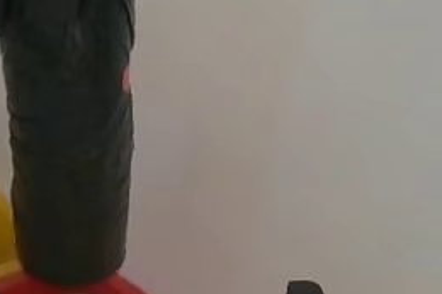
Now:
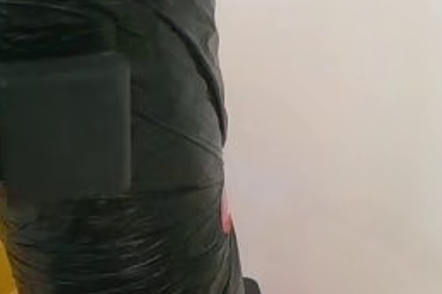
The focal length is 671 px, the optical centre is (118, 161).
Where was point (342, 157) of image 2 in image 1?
[292, 193]
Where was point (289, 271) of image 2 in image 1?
[240, 277]
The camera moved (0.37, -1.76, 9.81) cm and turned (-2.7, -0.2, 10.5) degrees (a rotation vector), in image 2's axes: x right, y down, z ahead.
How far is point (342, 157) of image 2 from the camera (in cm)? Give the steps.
In image 1: (292, 193)
Lens distortion: small
Without the rotation = (292, 193) rotated by (2.7, 0.2, -10.5) degrees = (295, 129)
Parallax in x = 295 - 342 = -47 px
Pixels from centre = 295 - 118 = 177 px
Depth = (focal length * move right - pixels from centre * move ahead) / parallax = (671 * 0.37 - 177 * 9.81) / (-47) = (248.27 - 1736.37) / (-47) = -1488.1 / (-47) = 31.7 cm
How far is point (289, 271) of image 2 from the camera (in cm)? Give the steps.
In image 1: (240, 277)
Lens distortion: small
Without the rotation = (240, 277) rotated by (2.7, 0.2, -10.5) degrees = (258, 221)
Parallax in y = 221 - 271 = -50 px
Pixels from centre = 221 - 161 = 60 px
Depth = (focal length * move down - pixels from centre * move ahead) / parallax = (671 * (-1.76) - 60 * 9.81) / (-50) = (-1180.96 - 588.6) / (-50) = -1769.56 / (-50) = 35.4 cm
